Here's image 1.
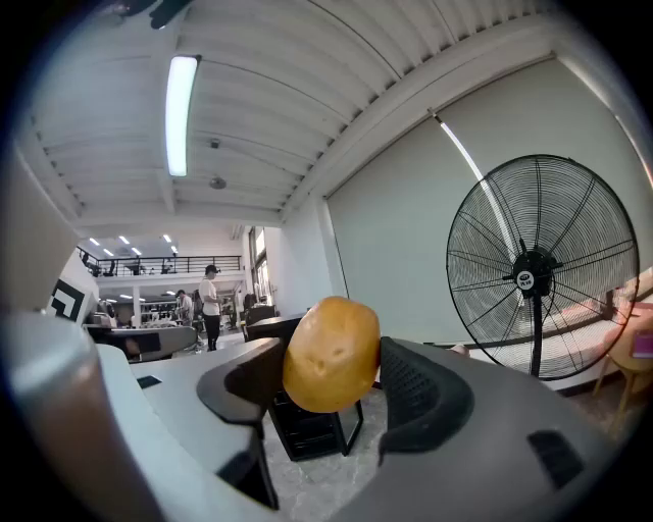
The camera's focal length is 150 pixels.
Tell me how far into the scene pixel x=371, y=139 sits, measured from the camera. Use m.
1.50 m

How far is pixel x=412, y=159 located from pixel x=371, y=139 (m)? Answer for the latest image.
0.55 m

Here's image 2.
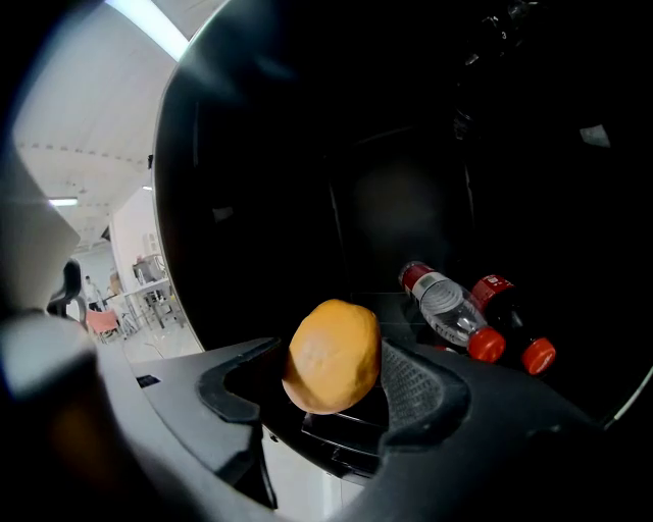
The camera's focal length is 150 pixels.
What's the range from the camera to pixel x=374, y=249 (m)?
0.34 m

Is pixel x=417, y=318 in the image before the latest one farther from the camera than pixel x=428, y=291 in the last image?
yes

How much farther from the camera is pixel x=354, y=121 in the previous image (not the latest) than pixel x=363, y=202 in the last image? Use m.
1.17 m

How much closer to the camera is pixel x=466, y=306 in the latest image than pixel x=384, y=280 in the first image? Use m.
1.54 m

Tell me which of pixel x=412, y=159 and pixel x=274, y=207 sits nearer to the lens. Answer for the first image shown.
pixel x=412, y=159

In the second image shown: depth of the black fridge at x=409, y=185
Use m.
0.26 m

